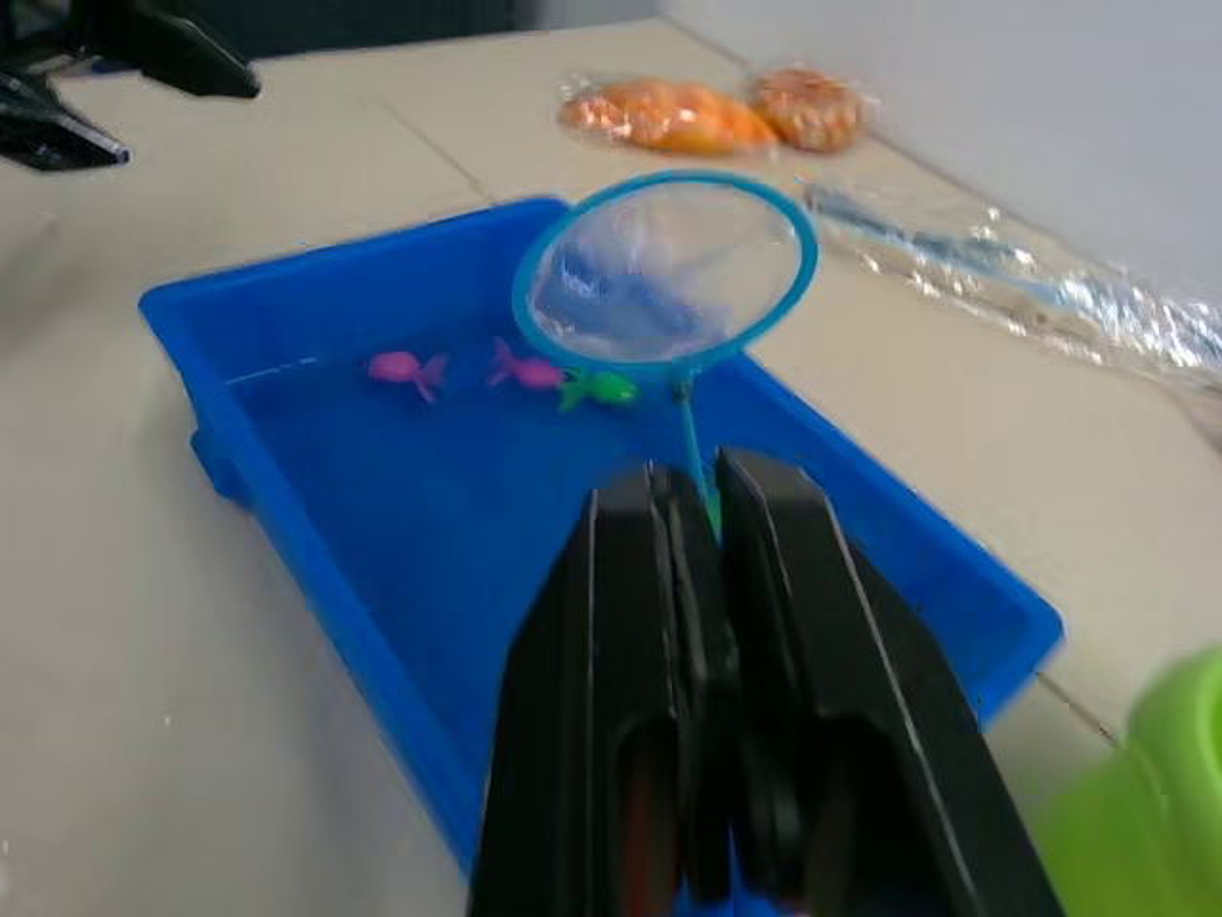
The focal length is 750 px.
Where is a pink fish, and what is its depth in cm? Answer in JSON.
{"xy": [388, 367], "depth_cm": 35.7}
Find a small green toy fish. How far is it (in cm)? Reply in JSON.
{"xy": [575, 390], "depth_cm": 36.9}
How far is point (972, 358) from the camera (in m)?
0.483
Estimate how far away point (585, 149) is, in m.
0.616
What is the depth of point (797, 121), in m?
0.692
